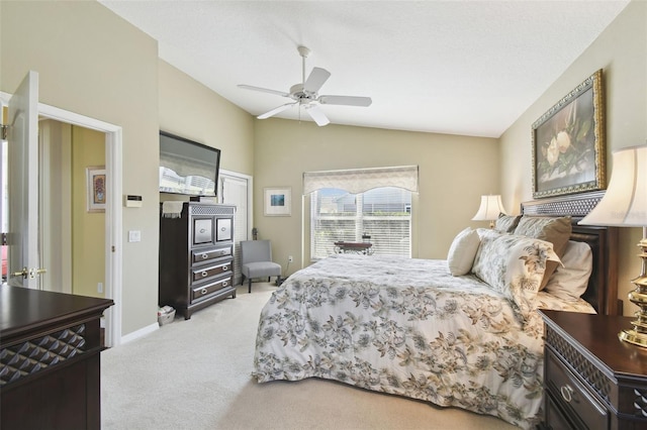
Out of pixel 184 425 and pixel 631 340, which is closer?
pixel 631 340

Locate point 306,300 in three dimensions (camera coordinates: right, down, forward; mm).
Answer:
(-127, 650, 2174)

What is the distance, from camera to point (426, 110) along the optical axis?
11.8ft

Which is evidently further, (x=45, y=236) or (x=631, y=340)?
(x=45, y=236)

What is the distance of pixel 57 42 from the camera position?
230cm

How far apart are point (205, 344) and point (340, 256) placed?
162cm

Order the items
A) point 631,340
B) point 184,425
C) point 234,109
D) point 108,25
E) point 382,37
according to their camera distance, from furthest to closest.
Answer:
point 234,109, point 108,25, point 382,37, point 184,425, point 631,340

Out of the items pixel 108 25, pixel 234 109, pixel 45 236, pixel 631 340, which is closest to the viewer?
pixel 631 340

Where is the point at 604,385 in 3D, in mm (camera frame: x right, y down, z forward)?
(943, 573, 961)

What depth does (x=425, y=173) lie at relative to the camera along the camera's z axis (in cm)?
455

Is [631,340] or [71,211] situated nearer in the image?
[631,340]

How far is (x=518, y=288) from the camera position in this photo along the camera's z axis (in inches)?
67.6

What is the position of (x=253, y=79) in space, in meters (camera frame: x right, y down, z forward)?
(-0.90, -1.74, 3.65)

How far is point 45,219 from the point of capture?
3.37 metres

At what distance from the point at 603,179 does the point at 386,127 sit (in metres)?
3.19

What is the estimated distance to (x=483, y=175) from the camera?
4.31m

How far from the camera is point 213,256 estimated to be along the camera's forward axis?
12.8ft

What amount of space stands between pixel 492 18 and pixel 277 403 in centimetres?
286

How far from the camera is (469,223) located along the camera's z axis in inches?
173

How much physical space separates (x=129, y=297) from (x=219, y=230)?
140 centimetres

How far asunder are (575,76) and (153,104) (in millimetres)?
3937

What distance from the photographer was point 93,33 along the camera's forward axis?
2.56m

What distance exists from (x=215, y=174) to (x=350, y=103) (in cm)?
256
